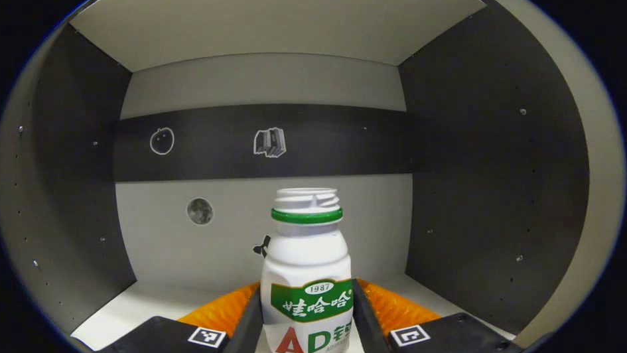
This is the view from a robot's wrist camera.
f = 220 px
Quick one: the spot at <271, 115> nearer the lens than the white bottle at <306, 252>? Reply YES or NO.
NO
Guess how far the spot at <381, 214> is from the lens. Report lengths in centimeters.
Depth: 32 cm.
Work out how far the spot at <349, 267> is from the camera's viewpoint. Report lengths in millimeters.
The spot at <349, 267> sits about 112 mm away.
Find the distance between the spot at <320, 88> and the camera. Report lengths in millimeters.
The camera is 299 mm from the spot at <320, 88>.
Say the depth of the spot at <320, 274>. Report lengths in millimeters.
I'd estimate 97 mm.
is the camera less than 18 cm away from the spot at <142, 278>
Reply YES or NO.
NO
